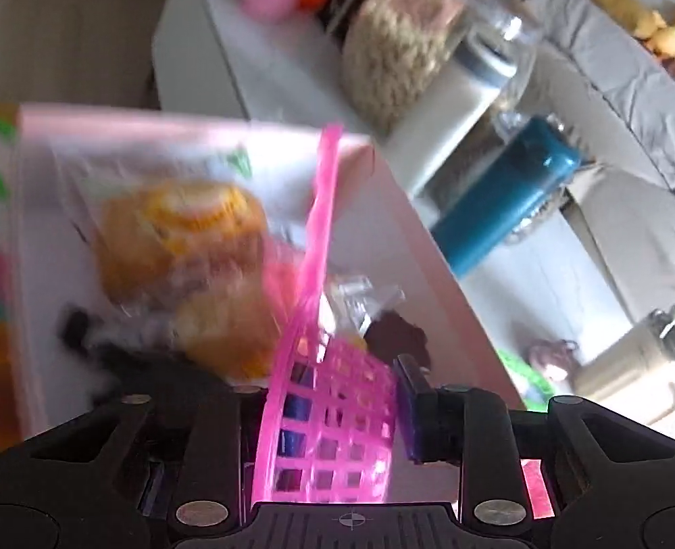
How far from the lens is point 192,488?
0.07m

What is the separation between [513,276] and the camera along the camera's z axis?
0.65m

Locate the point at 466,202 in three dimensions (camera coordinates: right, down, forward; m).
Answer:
(0.127, -0.070, 0.484)

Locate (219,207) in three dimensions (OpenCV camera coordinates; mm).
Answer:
(-45, -25, 189)

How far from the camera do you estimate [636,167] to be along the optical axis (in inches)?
54.32

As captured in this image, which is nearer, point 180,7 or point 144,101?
point 180,7

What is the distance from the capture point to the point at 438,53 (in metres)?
0.62

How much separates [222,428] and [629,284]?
1.27m

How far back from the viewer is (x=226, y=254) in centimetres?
17.8

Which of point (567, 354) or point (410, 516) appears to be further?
point (567, 354)

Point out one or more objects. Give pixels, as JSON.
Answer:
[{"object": "pink toy sieve", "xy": [332, 427]}, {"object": "open pink box", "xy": [32, 339]}]

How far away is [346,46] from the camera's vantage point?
0.69m

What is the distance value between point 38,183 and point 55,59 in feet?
3.77

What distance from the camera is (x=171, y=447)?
0.293 feet

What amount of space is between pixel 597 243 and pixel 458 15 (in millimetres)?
865

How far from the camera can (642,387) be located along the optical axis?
488mm

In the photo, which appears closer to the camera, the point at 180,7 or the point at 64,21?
the point at 180,7

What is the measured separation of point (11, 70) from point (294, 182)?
108.3cm
